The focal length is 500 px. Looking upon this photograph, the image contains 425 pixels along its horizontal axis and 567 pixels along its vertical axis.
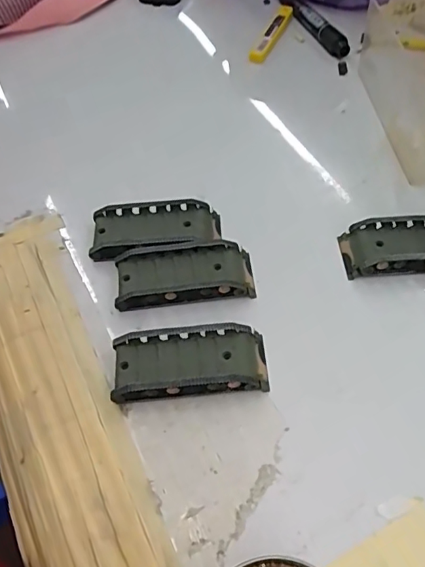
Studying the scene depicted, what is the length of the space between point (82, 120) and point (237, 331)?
55.5 centimetres

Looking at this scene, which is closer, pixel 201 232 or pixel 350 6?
pixel 201 232

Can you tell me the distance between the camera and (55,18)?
596 mm

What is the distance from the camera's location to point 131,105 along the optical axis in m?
0.788

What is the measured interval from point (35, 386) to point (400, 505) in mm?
232

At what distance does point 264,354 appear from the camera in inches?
12.93

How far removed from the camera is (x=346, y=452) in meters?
0.288

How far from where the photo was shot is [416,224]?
0.381 meters

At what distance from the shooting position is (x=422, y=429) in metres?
0.300

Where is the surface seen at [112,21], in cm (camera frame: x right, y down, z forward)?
(-11.9, -31.2, 63.5)

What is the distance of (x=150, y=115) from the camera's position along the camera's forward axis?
31.83 inches

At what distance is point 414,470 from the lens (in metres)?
0.282

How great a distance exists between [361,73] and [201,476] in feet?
1.416

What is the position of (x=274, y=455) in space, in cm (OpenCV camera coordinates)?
(3.7, 10.2, 28.8)

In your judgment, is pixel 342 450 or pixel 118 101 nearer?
pixel 342 450

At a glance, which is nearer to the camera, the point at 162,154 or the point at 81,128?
the point at 81,128

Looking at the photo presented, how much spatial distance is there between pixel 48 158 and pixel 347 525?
2.369ft

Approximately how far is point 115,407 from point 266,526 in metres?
0.116

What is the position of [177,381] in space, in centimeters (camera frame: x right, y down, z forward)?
(-2.2, 6.0, 30.1)

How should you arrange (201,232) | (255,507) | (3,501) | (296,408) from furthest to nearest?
(3,501)
(201,232)
(296,408)
(255,507)

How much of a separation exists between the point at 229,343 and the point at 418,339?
133mm

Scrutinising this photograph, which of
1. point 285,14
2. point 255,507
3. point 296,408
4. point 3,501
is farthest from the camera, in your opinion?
point 285,14

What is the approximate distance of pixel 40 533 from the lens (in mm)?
266
